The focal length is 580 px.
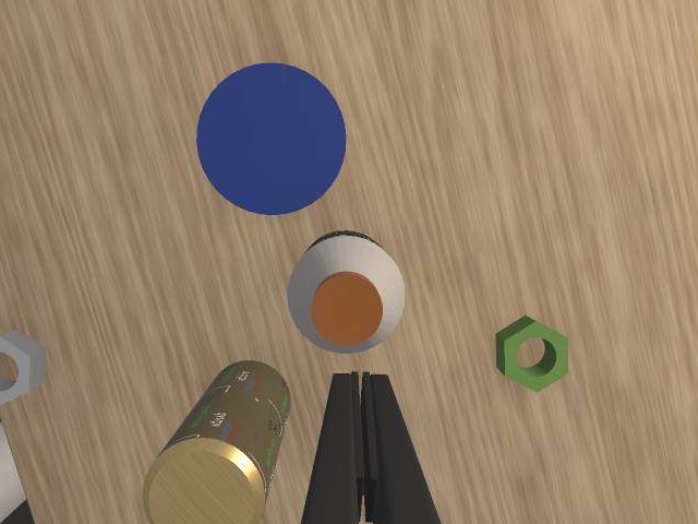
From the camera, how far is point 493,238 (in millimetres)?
369

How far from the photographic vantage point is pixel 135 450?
1.246ft

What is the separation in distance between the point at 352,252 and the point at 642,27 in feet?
0.795

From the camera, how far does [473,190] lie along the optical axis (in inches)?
14.43

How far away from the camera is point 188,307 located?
0.371m

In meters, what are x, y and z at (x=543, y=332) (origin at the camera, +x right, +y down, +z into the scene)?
(0.118, 0.043, 0.355)

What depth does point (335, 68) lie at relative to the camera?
0.358 meters

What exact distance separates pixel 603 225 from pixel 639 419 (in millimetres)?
129

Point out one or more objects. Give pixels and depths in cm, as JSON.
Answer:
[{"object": "coaster", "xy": [271, 139], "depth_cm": 35.8}, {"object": "nut", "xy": [544, 367], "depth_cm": 36.6}, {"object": "can", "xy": [221, 451], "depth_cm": 24.3}, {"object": "bottle", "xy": [346, 293], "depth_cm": 24.1}]

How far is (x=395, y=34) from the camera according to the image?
357 mm

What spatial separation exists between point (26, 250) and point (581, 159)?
356 millimetres

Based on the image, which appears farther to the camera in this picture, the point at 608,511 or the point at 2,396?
the point at 608,511

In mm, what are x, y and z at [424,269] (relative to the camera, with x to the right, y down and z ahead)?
(48, 4, 371)

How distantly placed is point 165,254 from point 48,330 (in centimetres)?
9.2

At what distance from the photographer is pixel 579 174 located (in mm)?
366

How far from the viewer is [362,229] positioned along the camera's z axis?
36.8 centimetres
